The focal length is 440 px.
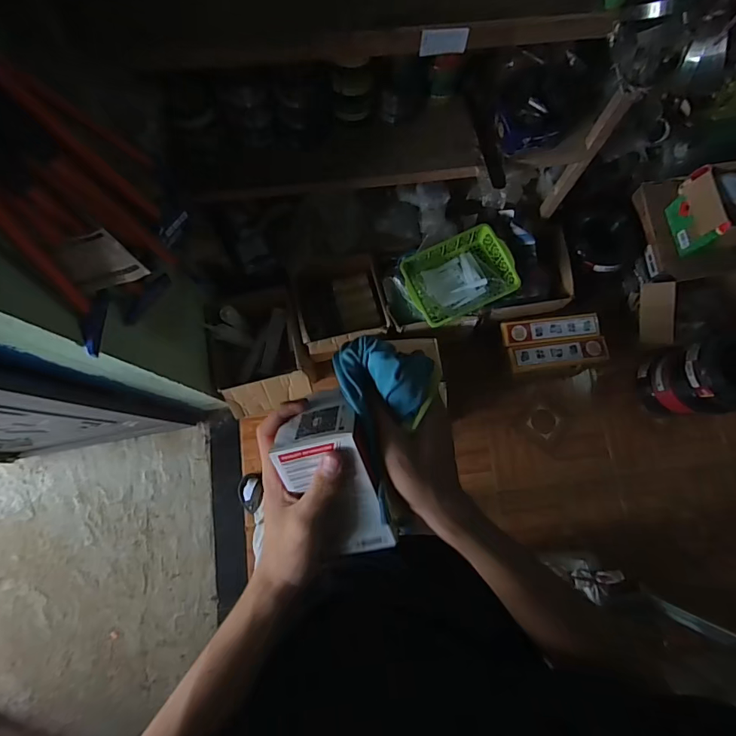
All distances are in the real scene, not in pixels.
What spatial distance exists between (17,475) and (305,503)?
1.527 m

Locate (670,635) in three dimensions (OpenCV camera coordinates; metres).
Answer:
(0.812, 0.712, 1.176)

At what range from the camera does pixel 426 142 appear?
3.352 ft

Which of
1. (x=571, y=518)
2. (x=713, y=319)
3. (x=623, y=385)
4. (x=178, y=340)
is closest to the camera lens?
(x=178, y=340)

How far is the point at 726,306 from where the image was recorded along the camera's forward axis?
119.7 cm

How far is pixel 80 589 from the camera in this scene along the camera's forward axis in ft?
4.575

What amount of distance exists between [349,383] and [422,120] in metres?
0.882

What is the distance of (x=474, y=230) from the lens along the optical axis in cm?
127.1

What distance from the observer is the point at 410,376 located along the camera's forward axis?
1.148 ft

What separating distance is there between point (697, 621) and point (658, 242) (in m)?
1.049

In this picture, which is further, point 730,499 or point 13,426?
point 730,499

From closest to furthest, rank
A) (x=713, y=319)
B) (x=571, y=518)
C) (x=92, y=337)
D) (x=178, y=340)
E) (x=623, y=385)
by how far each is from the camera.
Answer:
1. (x=92, y=337)
2. (x=178, y=340)
3. (x=713, y=319)
4. (x=571, y=518)
5. (x=623, y=385)

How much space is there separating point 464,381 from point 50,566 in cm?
138.3

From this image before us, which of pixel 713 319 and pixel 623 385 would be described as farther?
pixel 623 385

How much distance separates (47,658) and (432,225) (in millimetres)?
1687

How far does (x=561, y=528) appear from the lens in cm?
139.3

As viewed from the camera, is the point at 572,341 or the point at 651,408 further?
the point at 651,408

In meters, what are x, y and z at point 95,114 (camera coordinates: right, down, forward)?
(-0.374, -0.350, 0.616)

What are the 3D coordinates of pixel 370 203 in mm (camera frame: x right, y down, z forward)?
(10, -491, 1301)

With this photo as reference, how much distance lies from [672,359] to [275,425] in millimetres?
1327

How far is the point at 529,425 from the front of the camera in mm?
1430

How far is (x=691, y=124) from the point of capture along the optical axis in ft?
3.952

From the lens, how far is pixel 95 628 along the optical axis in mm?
1386
